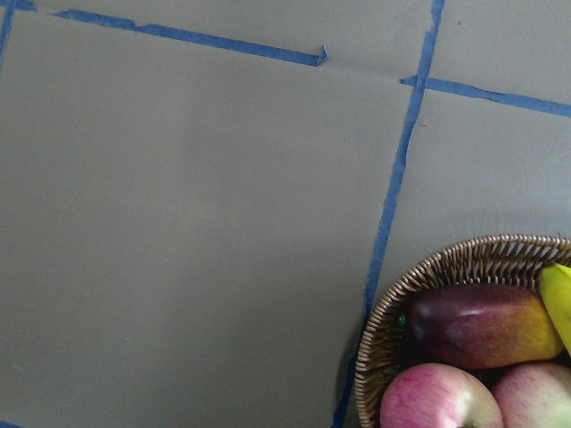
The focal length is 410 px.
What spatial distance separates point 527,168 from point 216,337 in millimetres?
313

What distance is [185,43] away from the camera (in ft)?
1.255

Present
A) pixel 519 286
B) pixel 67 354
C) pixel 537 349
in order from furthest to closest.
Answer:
pixel 67 354
pixel 519 286
pixel 537 349

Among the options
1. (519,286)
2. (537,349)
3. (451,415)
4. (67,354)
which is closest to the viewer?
(451,415)

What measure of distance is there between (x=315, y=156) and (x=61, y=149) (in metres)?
0.240

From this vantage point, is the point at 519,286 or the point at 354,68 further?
the point at 354,68

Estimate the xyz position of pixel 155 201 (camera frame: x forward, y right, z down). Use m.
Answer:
(0.383, -0.121, -0.011)

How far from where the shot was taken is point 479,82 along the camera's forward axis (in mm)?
361

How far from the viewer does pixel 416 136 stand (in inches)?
14.35

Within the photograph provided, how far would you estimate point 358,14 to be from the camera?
14.59 inches

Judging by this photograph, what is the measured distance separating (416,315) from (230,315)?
16.3cm

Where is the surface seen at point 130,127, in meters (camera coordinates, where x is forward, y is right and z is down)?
(0.385, -0.146, -0.079)

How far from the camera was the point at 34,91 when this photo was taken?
393 millimetres

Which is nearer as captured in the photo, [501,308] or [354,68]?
[501,308]

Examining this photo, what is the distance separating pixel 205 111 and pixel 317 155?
0.111 m

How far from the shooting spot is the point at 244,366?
0.373 metres

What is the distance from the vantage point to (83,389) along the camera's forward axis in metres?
0.385

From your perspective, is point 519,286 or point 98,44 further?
point 98,44

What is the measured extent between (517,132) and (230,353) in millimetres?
321

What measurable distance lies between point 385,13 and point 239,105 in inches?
6.08

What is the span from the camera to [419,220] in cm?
36.3

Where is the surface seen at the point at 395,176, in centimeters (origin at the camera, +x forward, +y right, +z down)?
(36.5, 9.7, -3.2)

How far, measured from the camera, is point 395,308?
329 mm
